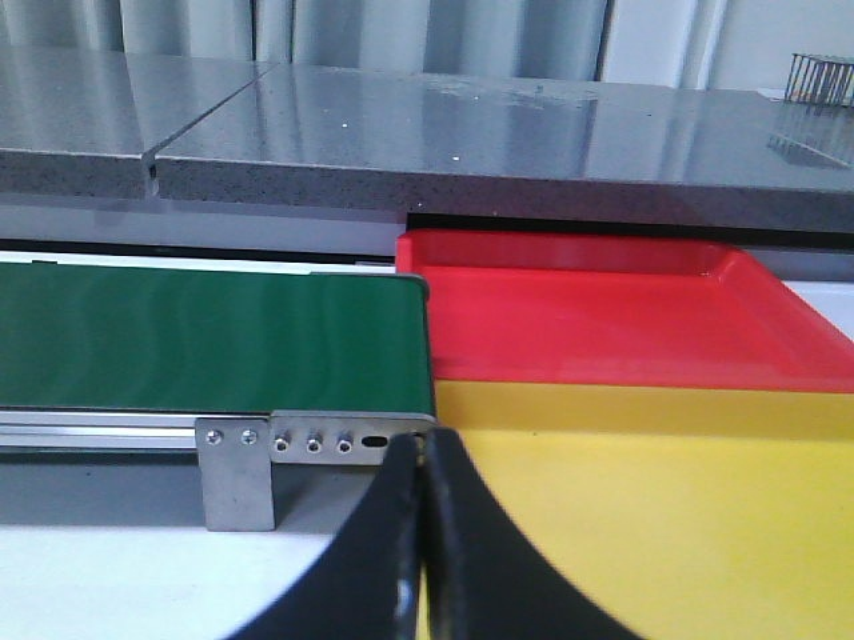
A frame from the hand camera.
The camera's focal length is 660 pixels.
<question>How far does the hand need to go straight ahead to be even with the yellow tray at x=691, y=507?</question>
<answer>200 millimeters more.</answer>
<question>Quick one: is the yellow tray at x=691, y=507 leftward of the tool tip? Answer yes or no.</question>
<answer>no</answer>
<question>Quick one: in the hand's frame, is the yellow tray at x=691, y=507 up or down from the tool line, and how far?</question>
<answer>You'd move 157 millimeters down.</answer>
